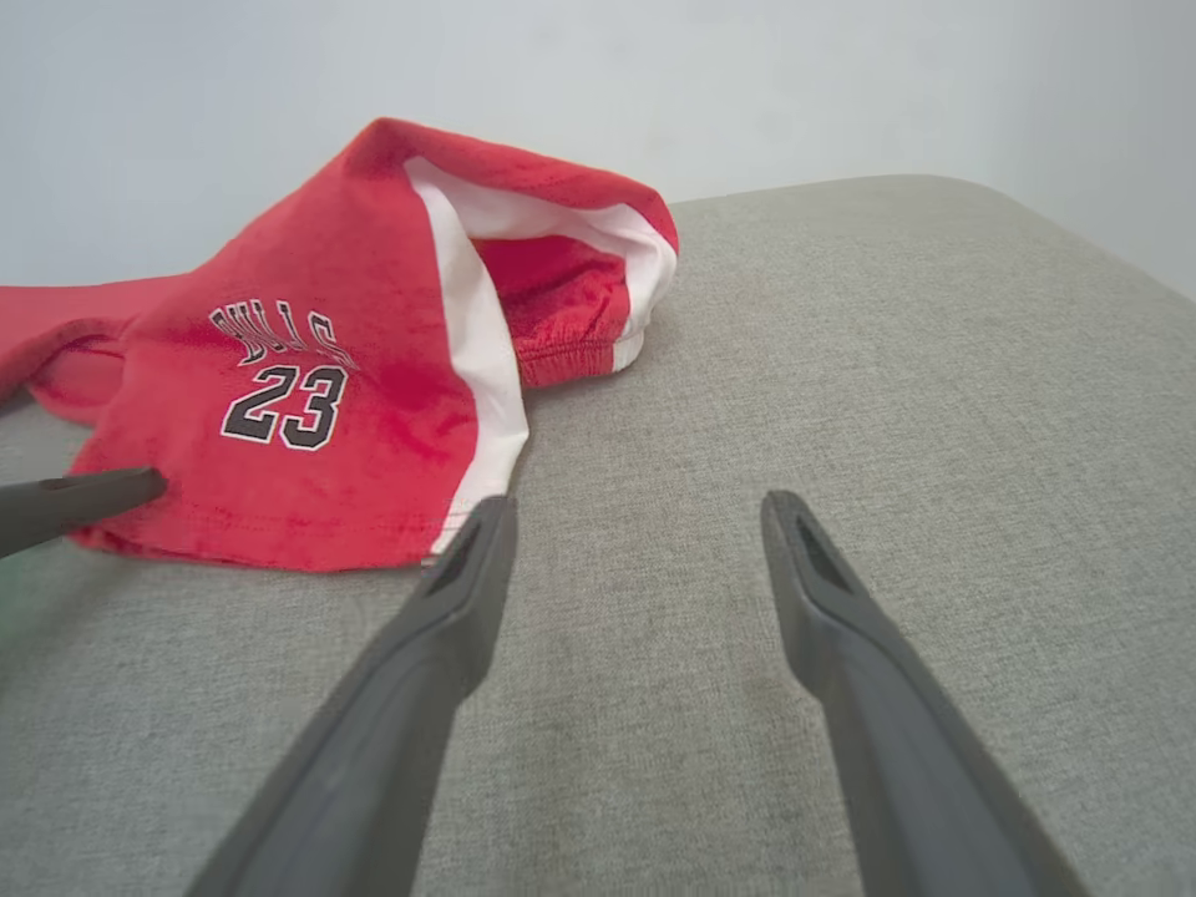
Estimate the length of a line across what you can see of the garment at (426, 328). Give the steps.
True span ≈ 22.4 cm
Edges: (75, 463), (674, 234)
Span in pixels = sqrt((674 - 75)^2 + (463 - 234)^2) = 641 px
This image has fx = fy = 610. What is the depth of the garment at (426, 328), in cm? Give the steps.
Depth = focal length * true span / span in pixels = 610 * 22.4 / 641 = 21.3 cm
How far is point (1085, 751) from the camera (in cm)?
14.0
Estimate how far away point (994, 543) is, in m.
0.180
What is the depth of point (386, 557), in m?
0.182
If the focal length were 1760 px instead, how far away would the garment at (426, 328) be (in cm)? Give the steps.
Depth = focal length * true span / span in pixels = 1760 * 22.4 / 641 = 61.5 cm
